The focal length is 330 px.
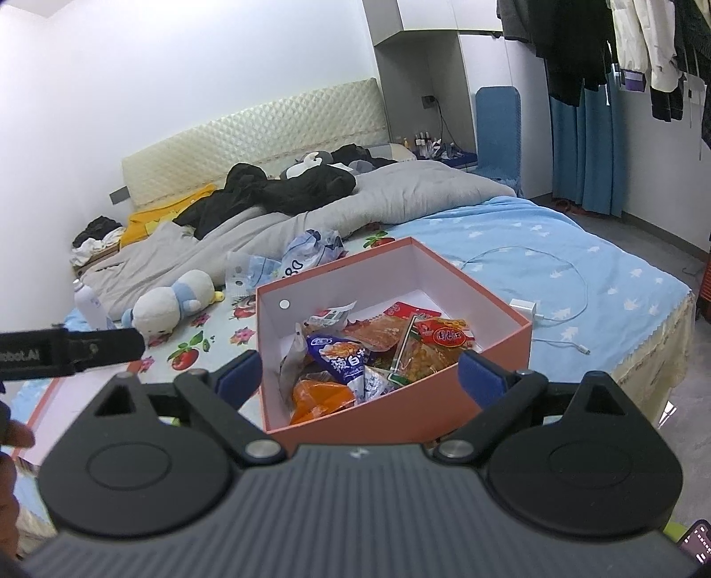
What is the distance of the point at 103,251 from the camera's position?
1.607 m

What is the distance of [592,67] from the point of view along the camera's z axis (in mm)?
916

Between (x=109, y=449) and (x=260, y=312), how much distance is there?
0.493 m

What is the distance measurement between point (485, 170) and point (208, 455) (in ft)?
6.840

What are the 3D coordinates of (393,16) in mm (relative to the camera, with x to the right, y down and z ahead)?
(192, -1492, 1457)

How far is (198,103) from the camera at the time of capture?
1790mm

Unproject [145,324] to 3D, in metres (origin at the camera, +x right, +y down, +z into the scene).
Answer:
(-0.507, 0.115, 0.652)

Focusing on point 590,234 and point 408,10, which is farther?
point 408,10

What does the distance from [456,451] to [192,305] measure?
0.791m

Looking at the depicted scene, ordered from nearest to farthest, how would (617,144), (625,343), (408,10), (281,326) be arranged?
(625,343)
(281,326)
(408,10)
(617,144)

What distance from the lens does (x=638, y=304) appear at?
1.472 feet

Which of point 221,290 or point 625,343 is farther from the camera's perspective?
point 221,290

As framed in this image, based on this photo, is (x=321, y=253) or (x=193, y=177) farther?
(x=193, y=177)

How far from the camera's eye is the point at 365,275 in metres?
0.626

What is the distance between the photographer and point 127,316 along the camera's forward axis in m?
0.667

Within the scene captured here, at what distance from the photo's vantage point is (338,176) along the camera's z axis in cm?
118.8

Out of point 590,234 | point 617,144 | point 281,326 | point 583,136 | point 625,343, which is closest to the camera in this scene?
point 625,343

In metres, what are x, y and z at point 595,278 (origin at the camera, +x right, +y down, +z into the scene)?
(0.476, 0.006, 0.544)

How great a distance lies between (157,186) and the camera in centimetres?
185.5

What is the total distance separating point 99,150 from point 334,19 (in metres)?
1.902

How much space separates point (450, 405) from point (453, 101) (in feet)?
6.940

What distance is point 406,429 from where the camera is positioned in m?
0.321

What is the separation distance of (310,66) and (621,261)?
82.99 inches
